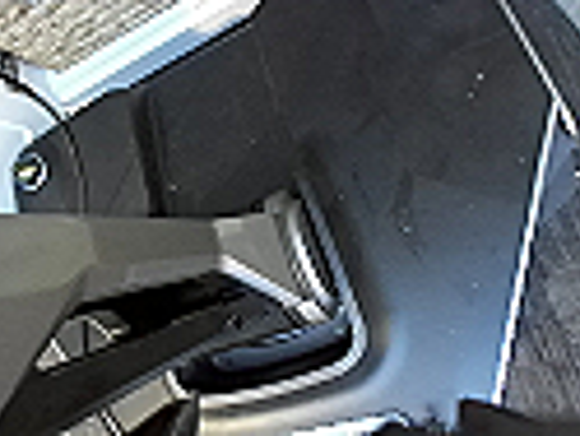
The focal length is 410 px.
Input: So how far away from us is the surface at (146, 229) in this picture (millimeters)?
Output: 190 millimeters
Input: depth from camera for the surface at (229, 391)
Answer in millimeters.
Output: 398 millimeters
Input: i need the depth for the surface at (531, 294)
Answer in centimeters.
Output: 62.6 centimeters
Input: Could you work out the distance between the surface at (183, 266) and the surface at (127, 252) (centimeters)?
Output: 4.6 centimeters
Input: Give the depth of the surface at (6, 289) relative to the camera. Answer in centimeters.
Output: 11.7 centimeters
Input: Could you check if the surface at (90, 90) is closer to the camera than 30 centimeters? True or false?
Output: false
